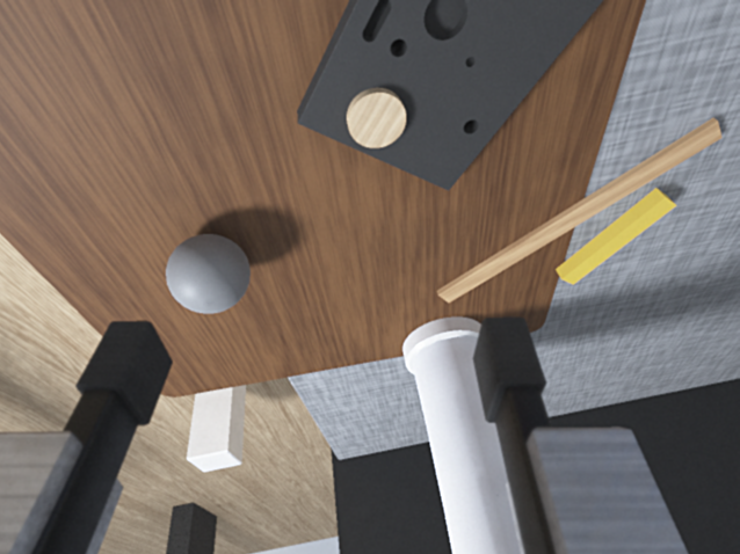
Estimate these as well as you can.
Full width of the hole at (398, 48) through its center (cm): 0.9 cm
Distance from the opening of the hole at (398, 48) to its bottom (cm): 1.5 cm
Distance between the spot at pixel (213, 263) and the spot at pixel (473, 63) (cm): 20.0 cm
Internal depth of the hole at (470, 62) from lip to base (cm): 0.3 cm
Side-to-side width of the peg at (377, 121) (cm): 3.4 cm
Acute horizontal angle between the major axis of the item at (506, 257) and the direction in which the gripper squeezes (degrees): 40°
